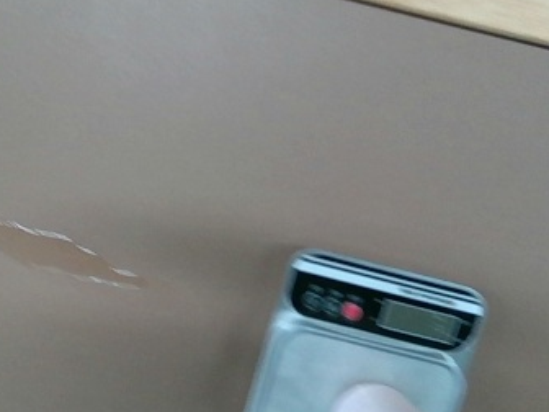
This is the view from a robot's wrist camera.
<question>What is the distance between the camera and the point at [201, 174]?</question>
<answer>approximately 463 millimetres</answer>
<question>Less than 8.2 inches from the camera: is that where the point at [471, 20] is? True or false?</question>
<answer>false</answer>
